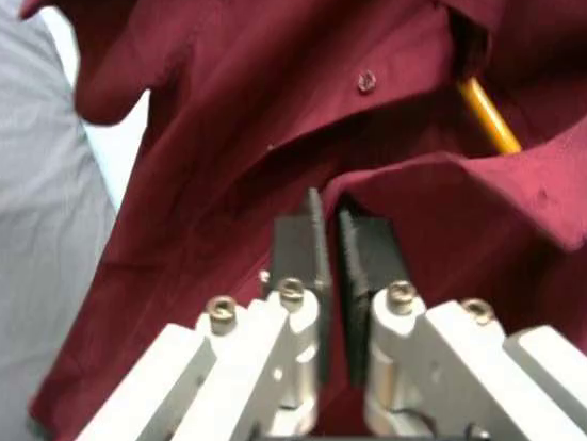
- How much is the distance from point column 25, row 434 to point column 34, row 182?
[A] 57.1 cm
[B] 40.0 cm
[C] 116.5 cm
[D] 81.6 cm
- [B]
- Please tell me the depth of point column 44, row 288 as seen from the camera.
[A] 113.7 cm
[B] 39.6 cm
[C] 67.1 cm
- [C]
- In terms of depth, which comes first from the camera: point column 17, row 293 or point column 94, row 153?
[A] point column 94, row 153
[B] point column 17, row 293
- [B]
